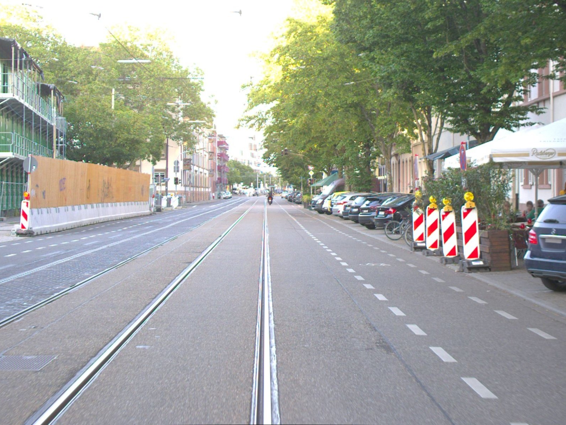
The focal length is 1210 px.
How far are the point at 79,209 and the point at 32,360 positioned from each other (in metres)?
42.9

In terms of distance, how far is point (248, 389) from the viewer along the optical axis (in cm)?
940

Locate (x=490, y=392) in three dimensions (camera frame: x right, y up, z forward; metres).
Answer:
(1.63, -1.41, 9.58)

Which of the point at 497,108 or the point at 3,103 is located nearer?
the point at 497,108

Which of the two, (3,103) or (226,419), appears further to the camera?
(3,103)

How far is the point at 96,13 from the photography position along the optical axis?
2497 centimetres

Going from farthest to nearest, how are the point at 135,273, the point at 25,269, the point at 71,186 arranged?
the point at 71,186 > the point at 25,269 > the point at 135,273

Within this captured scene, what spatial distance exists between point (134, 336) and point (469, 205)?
14476 millimetres

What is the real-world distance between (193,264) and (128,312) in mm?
9628

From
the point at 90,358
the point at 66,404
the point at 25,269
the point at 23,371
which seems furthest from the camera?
the point at 25,269

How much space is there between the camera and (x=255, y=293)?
18.1 metres

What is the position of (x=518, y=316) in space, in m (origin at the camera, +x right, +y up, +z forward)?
(3.00, -1.32, 15.52)

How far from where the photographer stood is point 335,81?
6201 cm

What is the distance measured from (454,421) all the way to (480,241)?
15.5 meters

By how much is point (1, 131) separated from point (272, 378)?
49883 millimetres

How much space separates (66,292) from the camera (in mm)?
18306

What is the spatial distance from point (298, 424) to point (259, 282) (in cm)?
1194

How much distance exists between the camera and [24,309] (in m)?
15.7

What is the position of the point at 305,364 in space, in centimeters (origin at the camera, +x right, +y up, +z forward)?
(20, -133, 1072)

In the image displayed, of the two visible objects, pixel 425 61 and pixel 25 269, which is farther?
pixel 425 61

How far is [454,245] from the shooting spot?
84.9 ft

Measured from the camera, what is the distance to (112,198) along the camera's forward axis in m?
64.2

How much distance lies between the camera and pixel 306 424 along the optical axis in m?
7.98
